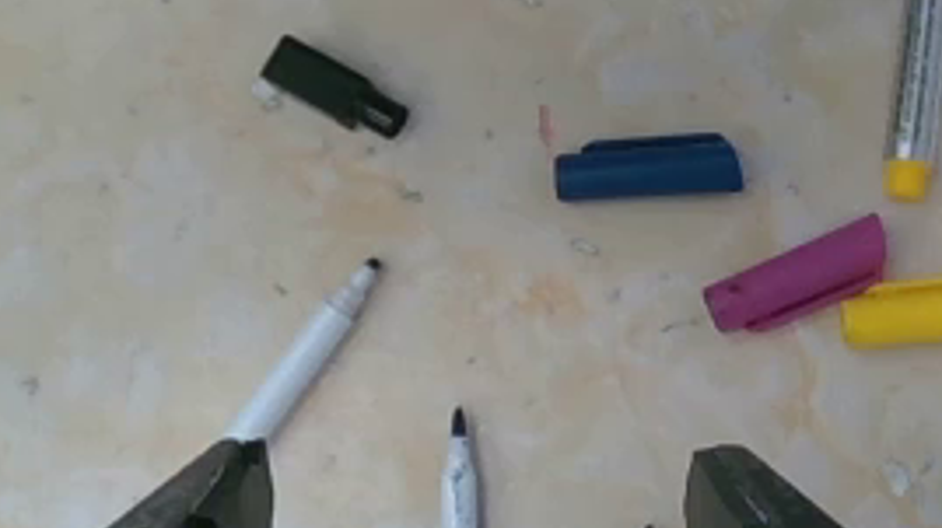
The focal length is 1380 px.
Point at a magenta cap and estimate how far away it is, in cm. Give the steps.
Position in the image: (842, 264)
Edge pixels: (713, 321), (888, 242)
Size in pixels = √((888 - 713)² + (321 - 242)²) = 192 px
Real size ≈ 4.2 cm
Distance from the camera = focal length × real size / size in pixels = 1380 × 4.2 / 192 = 30.2 cm
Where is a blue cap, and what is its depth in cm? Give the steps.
Position in the image: (684, 166)
Edge pixels: (554, 172), (736, 162)
Size in pixels = √((736 - 554)² + (172 - 162)²) = 182 px
Real size ≈ 4.0 cm
Distance from the camera = focal length × real size / size in pixels = 1380 × 4.0 / 182 = 30.3 cm
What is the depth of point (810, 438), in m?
0.304
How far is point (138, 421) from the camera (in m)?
0.322
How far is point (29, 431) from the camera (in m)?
0.324
